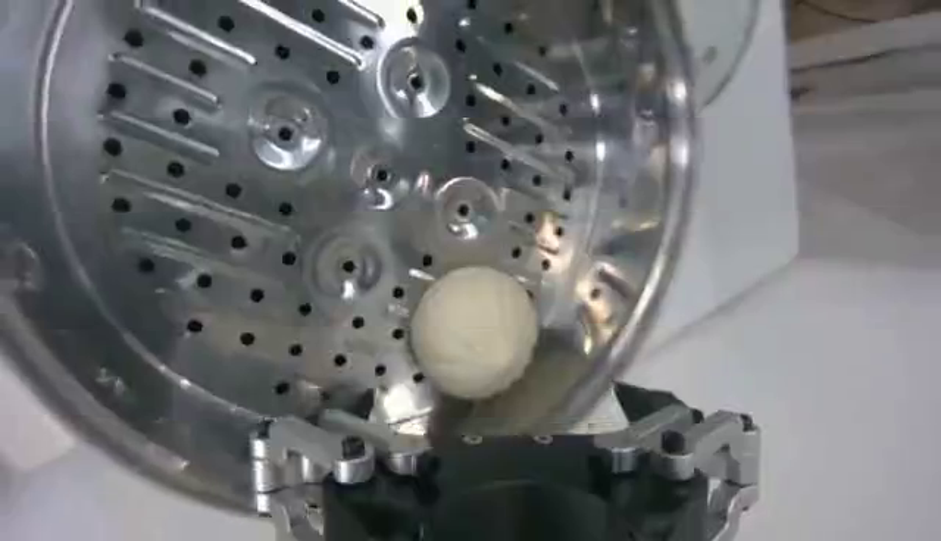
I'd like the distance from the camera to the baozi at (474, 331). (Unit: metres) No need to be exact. 0.26 metres.
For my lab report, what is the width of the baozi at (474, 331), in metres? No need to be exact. 0.07 metres.
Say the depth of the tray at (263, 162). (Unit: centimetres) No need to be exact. 23 centimetres.
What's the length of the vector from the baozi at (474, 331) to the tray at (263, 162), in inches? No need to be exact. 5 inches.
